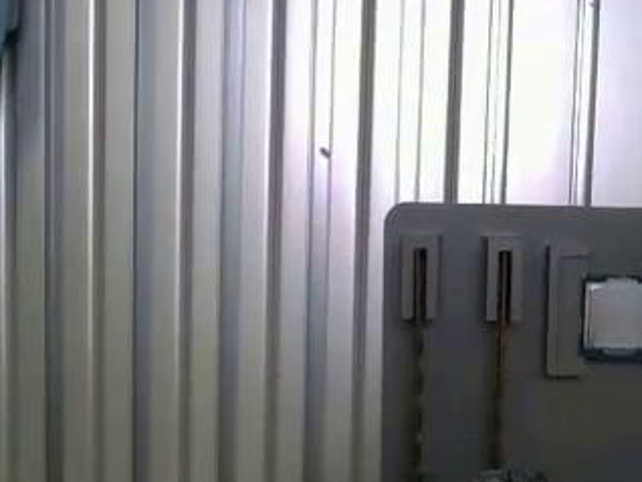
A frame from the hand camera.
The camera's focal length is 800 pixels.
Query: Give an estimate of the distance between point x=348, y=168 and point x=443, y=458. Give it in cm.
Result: 13.9
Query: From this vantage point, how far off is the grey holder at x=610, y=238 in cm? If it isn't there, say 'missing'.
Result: 34.2
